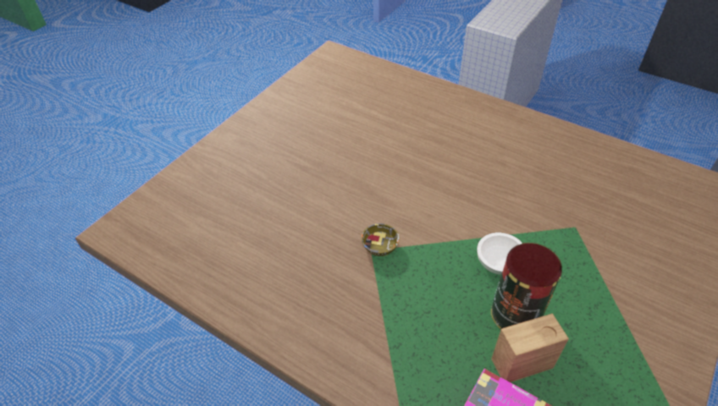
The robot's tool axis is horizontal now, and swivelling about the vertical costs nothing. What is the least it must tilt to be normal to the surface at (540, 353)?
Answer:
0°
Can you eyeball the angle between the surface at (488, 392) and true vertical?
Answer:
90°
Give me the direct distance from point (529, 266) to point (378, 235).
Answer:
25.7cm
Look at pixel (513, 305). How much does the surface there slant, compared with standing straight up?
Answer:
0°
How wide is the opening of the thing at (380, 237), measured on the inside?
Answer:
5.3cm
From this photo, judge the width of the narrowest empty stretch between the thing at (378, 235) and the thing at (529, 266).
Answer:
15.8cm
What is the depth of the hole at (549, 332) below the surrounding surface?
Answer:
0.4cm
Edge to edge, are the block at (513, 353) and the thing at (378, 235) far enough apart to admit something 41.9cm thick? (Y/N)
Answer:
N
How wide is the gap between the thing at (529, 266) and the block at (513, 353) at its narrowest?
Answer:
1.4cm
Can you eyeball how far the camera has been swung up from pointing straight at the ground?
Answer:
43°
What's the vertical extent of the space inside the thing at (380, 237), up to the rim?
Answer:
1.3cm
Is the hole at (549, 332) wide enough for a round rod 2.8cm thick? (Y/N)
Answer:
N
